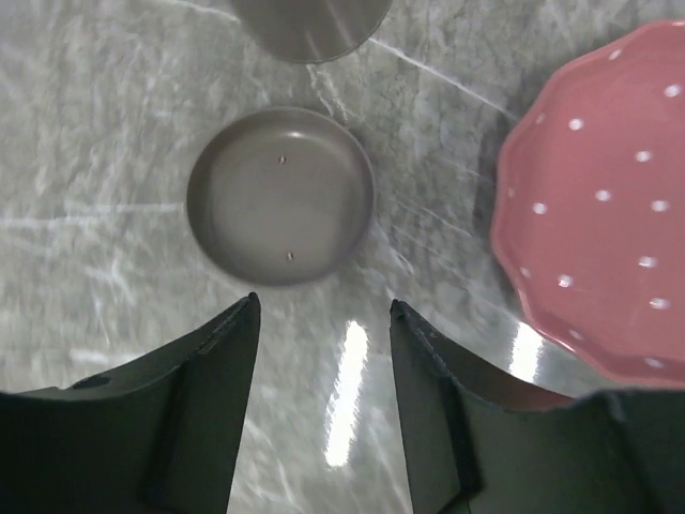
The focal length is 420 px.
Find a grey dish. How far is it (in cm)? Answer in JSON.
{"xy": [282, 190], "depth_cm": 27.6}
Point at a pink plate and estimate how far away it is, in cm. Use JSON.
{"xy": [589, 229], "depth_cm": 23.9}
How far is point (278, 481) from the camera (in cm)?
28.5
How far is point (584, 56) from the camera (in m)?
0.223
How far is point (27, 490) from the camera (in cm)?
4.7
